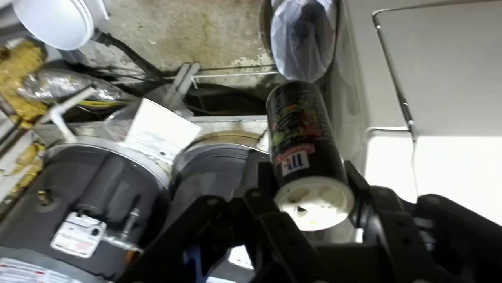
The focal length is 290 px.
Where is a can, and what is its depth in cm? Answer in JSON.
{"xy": [314, 197], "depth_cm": 13.9}
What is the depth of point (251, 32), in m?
1.156
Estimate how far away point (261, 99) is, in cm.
137.7
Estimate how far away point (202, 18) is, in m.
1.146
